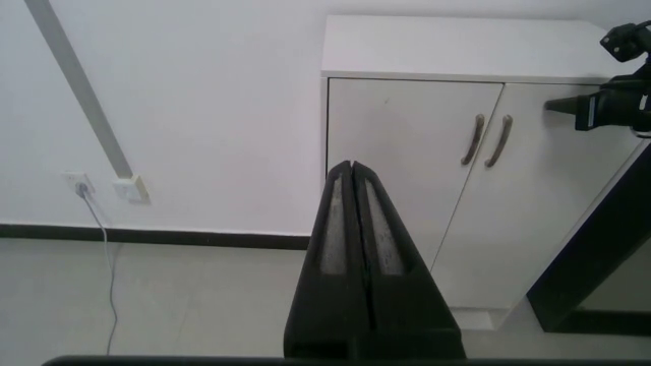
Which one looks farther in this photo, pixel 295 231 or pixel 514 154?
pixel 295 231

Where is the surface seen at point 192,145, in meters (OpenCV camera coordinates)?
(-0.403, -0.127, 1.014)

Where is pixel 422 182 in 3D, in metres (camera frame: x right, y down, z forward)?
(0.196, -0.010, 0.671)

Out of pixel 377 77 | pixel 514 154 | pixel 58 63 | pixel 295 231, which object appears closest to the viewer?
pixel 377 77

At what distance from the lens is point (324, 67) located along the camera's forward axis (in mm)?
519

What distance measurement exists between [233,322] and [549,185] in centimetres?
100.5

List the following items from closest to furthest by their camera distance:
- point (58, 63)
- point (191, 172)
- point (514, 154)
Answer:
point (514, 154)
point (58, 63)
point (191, 172)

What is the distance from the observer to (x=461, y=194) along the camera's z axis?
695mm

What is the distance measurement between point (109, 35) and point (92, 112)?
0.238 meters

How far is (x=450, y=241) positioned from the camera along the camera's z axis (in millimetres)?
797

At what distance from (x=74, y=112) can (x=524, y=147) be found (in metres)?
1.140

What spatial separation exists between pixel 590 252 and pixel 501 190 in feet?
1.539

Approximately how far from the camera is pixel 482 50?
23.39 inches

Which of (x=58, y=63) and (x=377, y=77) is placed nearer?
(x=377, y=77)

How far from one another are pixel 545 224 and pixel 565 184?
4.72 inches

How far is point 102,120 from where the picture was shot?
3.120 ft

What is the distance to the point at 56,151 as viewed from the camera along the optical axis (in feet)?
3.415

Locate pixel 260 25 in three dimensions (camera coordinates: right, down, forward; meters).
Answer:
(-0.151, -0.381, 0.783)

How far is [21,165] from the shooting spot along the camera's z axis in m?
1.080

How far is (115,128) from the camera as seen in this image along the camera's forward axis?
977mm

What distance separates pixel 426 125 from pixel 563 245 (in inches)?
19.74

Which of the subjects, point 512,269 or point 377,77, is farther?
point 512,269

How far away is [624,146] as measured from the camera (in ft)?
1.973
